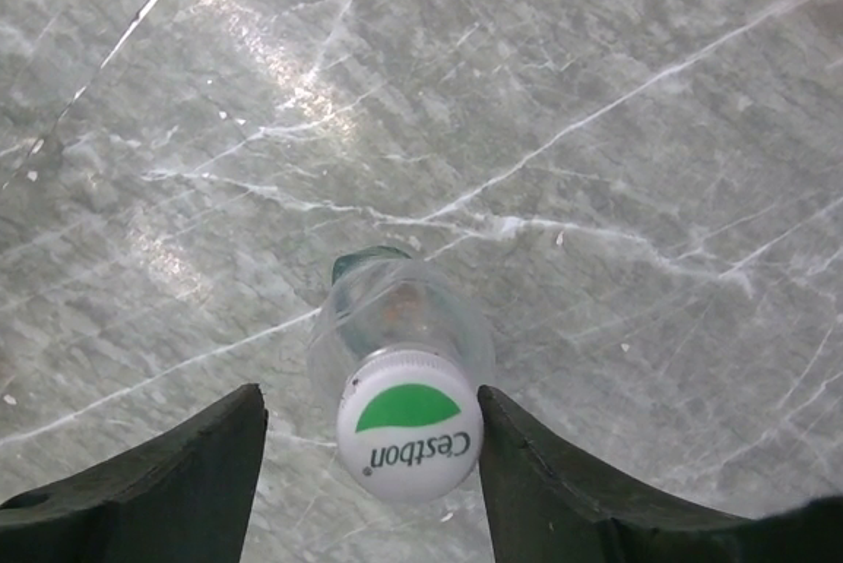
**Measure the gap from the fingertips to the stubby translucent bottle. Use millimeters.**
Roughly 30 millimetres.

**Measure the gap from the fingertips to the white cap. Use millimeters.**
Roughly 31 millimetres.

